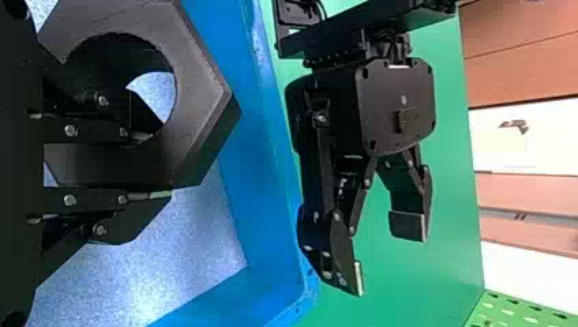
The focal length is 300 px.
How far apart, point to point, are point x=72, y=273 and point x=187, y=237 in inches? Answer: 3.7 in
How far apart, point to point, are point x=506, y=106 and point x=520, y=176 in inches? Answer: 19.9 in
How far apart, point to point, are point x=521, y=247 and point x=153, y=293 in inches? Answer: 58.5 in
